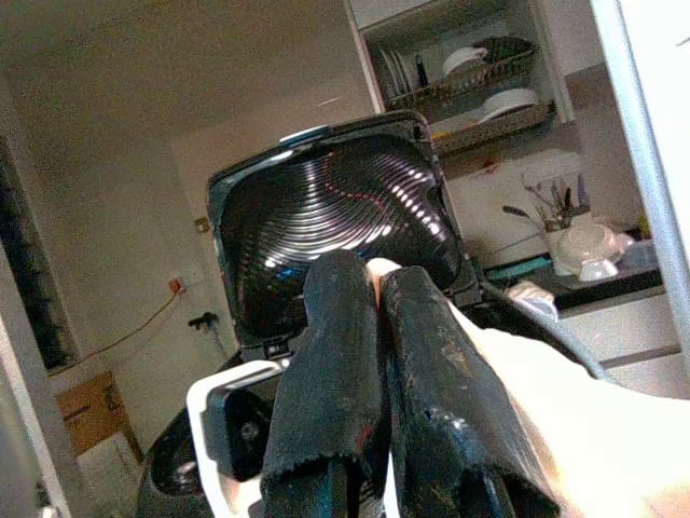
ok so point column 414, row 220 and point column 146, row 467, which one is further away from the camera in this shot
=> point column 414, row 220
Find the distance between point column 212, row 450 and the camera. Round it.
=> 18 cm
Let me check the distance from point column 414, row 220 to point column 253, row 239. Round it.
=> 33 cm
